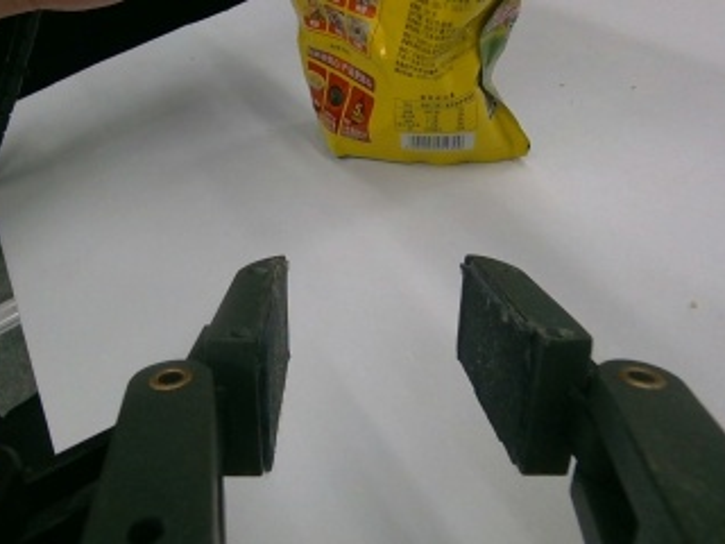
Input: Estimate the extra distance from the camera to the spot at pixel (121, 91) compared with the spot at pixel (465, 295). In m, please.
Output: Approx. 0.240 m
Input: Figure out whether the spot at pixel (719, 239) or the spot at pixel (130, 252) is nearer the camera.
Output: The spot at pixel (719, 239)
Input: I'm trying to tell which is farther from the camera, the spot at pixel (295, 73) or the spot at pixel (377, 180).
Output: The spot at pixel (295, 73)
